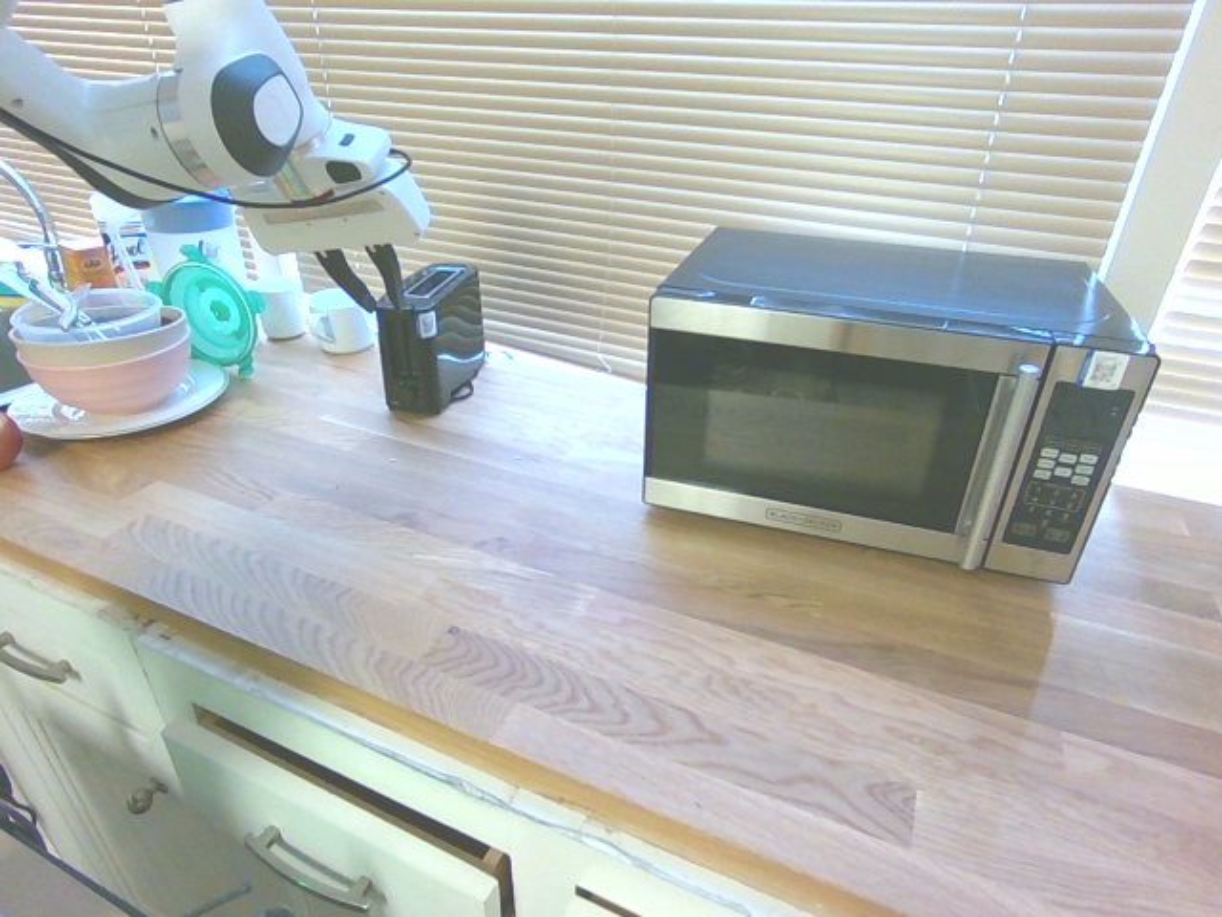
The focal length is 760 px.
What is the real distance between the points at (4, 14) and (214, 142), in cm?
16.4
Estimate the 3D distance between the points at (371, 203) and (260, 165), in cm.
14.9
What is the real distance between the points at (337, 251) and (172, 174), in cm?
21.2
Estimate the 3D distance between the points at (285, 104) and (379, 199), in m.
0.136
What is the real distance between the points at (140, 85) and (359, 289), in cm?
29.7
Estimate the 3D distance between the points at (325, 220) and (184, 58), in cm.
20.4
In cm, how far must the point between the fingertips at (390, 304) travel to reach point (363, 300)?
3.0
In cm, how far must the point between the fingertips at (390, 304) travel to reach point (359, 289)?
4.0
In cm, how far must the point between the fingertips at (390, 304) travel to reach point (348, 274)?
6.1
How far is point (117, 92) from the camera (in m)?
0.597
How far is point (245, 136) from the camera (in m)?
0.597
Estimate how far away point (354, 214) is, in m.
0.771
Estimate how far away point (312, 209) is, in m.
0.776
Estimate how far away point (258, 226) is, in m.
0.800
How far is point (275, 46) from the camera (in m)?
0.650
